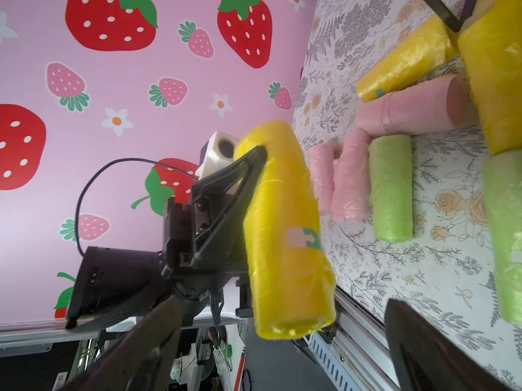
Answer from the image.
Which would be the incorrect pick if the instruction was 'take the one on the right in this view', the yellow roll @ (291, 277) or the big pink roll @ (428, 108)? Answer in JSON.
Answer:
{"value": "the yellow roll"}
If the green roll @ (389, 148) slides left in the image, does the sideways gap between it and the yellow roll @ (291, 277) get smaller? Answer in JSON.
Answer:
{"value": "yes"}
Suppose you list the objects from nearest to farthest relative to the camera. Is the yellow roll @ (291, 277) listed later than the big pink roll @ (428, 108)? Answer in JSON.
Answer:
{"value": "no"}
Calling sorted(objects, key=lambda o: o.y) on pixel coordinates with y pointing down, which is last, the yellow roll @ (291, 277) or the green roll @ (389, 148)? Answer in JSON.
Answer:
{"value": "the yellow roll"}
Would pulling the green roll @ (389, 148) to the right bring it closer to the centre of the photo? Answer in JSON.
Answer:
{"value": "no"}
